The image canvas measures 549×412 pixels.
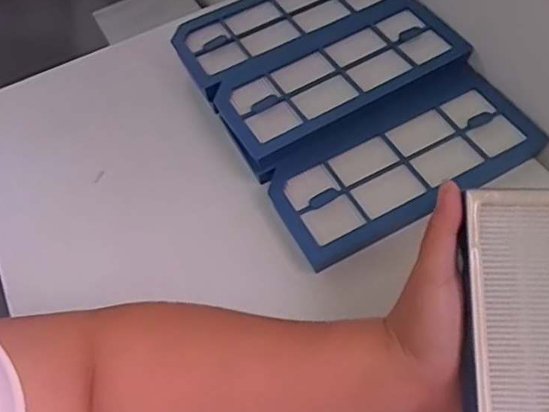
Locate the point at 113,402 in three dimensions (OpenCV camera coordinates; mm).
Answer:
(-83, 101, 302)

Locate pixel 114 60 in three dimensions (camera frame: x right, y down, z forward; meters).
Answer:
(-0.157, -0.143, 0.552)

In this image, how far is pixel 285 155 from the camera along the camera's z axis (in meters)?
0.431

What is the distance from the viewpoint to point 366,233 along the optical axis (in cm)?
40.1

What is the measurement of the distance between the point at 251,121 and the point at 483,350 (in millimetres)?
250

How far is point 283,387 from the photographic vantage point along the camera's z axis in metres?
0.306

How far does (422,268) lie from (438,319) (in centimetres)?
2.7

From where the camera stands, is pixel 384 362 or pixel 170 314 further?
pixel 170 314

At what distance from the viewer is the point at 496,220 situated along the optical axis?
297 millimetres

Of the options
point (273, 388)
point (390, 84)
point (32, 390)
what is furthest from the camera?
point (390, 84)

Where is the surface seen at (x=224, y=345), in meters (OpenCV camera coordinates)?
(-0.027, 0.076, 0.317)

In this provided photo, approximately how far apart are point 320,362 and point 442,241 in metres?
0.090

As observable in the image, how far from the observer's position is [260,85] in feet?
1.532

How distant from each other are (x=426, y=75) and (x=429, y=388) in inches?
10.12

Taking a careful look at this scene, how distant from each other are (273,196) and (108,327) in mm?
159

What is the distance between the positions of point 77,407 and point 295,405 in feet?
0.363

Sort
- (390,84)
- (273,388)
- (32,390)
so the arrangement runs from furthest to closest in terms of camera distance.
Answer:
(390,84)
(273,388)
(32,390)

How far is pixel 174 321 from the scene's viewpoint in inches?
13.00

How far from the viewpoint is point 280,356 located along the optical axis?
0.310 metres

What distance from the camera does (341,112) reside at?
438 millimetres

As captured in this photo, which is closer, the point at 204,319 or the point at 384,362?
the point at 384,362

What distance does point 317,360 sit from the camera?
0.304 metres

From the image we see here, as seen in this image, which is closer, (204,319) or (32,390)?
(32,390)
